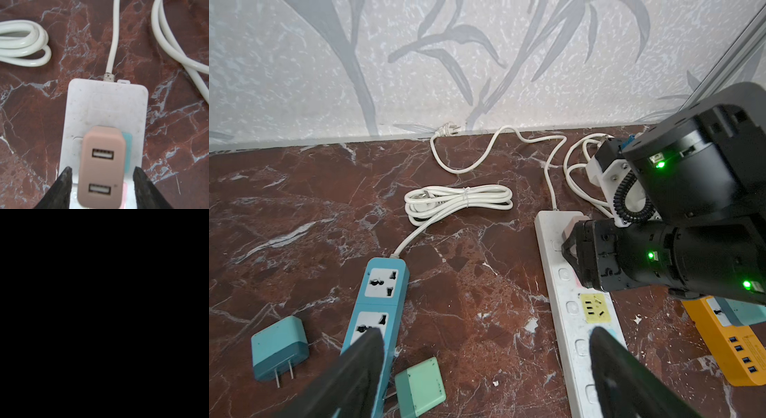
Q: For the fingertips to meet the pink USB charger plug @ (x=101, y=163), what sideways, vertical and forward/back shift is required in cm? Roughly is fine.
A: 0 cm right, 3 cm up and 2 cm back
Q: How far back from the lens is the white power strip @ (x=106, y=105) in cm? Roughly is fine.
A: ~11 cm
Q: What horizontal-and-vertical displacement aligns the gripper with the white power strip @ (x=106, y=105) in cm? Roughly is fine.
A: 1 cm right and 4 cm up
